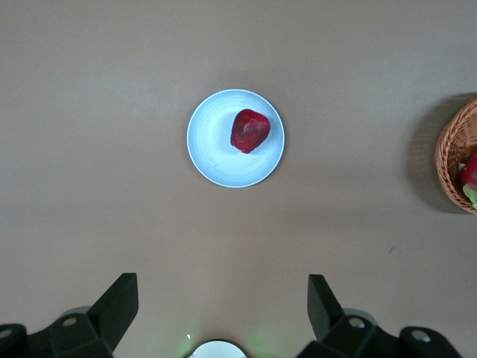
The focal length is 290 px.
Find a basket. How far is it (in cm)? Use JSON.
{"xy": [456, 145], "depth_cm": 56.3}
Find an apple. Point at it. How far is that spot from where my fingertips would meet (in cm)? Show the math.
Where the fingertips would meet: pixel (222, 291), depth ≈ 16.4 cm
Apple: pixel (250, 128), depth ≈ 51.5 cm
Forward = object depth - fingertip depth = 51.5 - 16.4 = 35.1 cm
Right of the fingertips ≈ 2.8 cm
Down from the fingertips ≈ -15.8 cm
Distance = √(forward² + right² + down²) = √(35.1² + 2.8² + (-15.8)²) = 38.6 cm
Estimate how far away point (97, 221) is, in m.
0.659
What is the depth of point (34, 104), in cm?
61.5
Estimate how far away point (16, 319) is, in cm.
71.7
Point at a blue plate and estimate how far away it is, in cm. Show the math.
Location: (231, 168)
Opposite edges: (235, 89), (235, 187)
Size in pixels = 187 - 89 = 98 px
Real size ≈ 19.9 cm
Depth = focal length · real size / size in pixels = 290 · 19.9 / 98 = 58.9 cm
